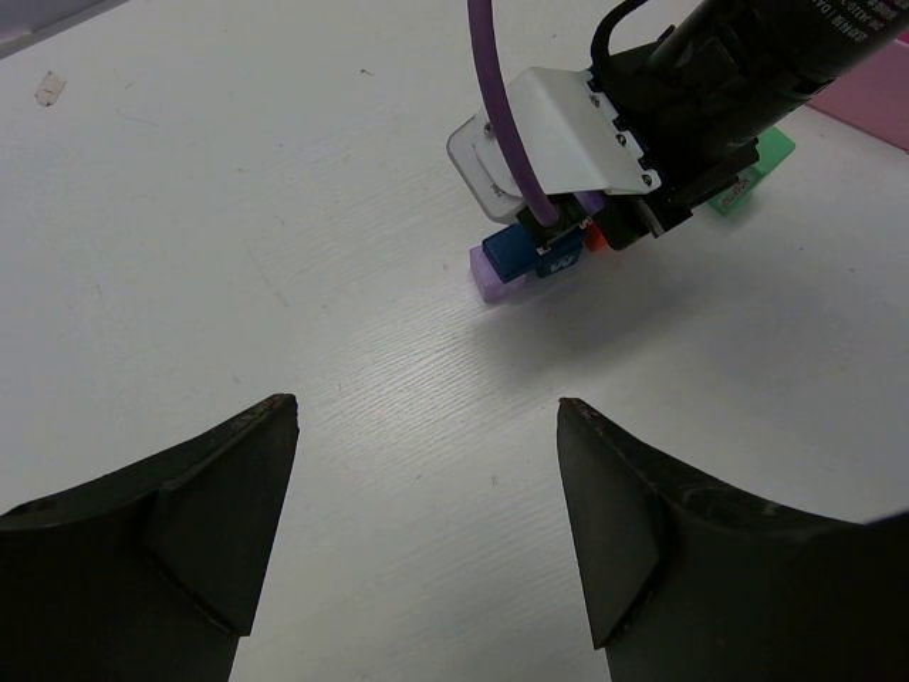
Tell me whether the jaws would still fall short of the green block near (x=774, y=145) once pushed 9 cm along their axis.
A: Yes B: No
A
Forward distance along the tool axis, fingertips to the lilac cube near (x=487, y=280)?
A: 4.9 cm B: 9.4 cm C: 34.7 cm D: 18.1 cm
D
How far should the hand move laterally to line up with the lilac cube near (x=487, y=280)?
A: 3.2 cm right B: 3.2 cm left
A
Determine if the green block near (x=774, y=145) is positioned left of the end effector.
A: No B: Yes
A
